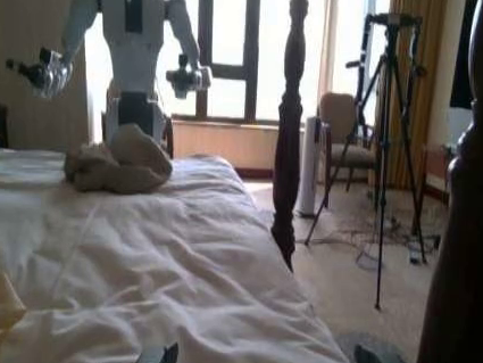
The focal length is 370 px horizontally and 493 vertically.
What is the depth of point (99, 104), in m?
3.535
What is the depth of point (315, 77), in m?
4.575
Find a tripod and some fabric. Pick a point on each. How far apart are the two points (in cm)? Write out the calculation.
Tripod: pixel (393, 23), depth: about 226.9 cm
Fabric: pixel (128, 167), depth: about 112.3 cm
Gap across the image: about 151.6 cm
Depth gap = 226.9 - 112.3 = 114.6 cm
Total distance = sqrt(gap across the image^2 + depth gap^2) = sqrt(151.6^2 + 114.6^2) = 190.0 cm
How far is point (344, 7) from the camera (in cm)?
445.9
